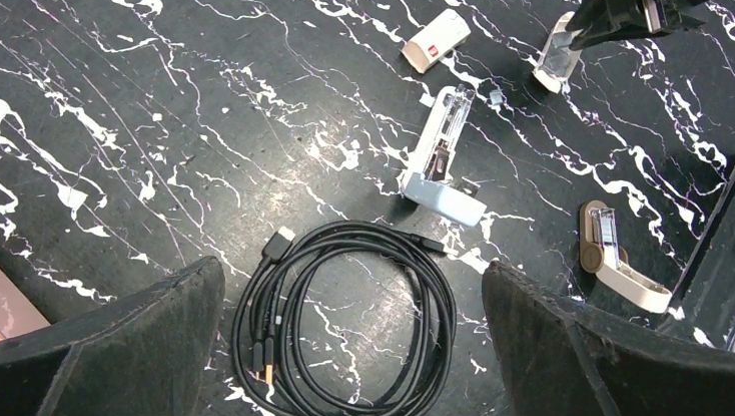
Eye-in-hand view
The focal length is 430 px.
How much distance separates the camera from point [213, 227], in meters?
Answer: 0.313
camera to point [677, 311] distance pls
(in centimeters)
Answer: 40.9
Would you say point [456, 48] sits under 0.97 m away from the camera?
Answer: Yes.
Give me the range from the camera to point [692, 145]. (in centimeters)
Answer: 44.6
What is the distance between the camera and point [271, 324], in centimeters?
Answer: 30.4
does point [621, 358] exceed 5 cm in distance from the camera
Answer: Yes.
